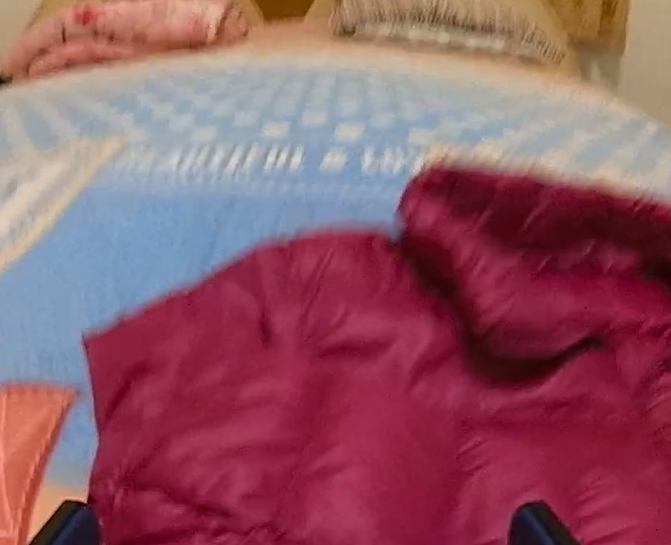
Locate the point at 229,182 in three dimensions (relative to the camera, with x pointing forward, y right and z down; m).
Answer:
(0.384, -0.083, -0.074)

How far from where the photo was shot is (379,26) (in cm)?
115.1

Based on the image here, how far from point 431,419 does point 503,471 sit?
0.109 ft

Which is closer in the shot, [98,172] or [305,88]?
[98,172]

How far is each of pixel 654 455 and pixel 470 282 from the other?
0.112 meters

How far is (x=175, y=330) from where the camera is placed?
8.02 inches

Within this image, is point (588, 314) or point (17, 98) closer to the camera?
point (588, 314)

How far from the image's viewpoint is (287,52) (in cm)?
93.7

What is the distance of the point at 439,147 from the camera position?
0.483 meters

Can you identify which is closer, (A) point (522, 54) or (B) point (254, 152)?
(B) point (254, 152)

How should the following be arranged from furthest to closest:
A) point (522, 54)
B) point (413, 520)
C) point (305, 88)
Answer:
point (522, 54)
point (305, 88)
point (413, 520)

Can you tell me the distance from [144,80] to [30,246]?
540mm

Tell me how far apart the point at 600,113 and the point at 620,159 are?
29.1 centimetres

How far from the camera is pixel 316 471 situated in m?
0.146

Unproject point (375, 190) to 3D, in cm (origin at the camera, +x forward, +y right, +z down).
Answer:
(38.6, 3.2, -6.5)

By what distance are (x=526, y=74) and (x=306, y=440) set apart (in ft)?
3.541

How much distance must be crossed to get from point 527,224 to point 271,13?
138.2cm

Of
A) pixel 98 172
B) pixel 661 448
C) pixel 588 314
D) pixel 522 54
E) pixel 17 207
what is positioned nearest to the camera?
pixel 661 448

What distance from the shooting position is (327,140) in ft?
1.569

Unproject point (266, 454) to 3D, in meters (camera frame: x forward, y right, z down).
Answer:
(0.151, -0.022, 0.059)

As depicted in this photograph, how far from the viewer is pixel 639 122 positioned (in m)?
0.787

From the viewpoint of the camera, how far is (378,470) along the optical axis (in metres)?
0.149

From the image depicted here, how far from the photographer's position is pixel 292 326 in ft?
0.679
